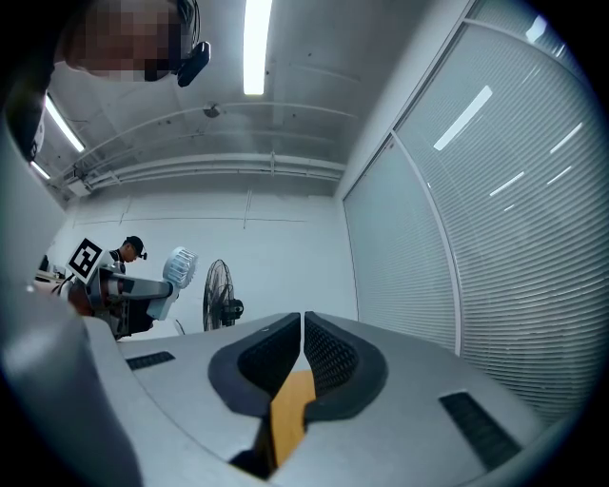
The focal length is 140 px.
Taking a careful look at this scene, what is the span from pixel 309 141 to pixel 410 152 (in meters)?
1.899

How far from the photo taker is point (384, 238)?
3.871 ft

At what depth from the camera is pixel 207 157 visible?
1555mm

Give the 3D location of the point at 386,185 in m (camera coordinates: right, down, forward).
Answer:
(0.738, -0.513, 1.136)

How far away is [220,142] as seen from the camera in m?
2.043

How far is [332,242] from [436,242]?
1.354 metres

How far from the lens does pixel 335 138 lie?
2084 millimetres

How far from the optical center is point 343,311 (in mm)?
1607

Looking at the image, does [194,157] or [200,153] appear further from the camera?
[200,153]

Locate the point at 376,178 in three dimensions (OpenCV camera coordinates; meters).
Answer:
(0.717, -0.636, 1.276)

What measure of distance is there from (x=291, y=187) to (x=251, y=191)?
659 millimetres

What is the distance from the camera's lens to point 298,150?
235.7cm

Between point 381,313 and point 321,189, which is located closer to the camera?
point 381,313

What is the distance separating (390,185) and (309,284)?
138.3 cm

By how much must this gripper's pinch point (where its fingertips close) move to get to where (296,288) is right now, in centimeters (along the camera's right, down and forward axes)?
(-8.7, 51.1, 159.1)

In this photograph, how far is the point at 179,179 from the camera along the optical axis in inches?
83.84

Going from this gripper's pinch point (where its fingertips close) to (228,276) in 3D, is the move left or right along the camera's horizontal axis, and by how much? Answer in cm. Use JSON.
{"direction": "left", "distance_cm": 49.6}

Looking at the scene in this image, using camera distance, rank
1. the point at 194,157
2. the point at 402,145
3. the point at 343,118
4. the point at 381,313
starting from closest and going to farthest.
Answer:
the point at 402,145 < the point at 381,313 < the point at 194,157 < the point at 343,118

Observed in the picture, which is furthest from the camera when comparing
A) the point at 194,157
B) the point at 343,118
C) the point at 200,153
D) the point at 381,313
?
the point at 200,153

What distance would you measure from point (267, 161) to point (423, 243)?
76.10 inches

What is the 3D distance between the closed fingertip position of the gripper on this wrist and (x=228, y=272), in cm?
97.6

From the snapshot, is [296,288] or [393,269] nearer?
[393,269]

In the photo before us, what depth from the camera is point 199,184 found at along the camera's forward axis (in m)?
2.136

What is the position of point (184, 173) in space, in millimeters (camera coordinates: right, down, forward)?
(-1825, -1046, 1689)

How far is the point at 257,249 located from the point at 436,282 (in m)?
1.843

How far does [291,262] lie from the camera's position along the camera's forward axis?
5.987ft

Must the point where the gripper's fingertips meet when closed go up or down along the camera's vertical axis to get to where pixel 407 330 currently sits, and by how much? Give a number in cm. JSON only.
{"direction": "down", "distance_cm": 59.9}
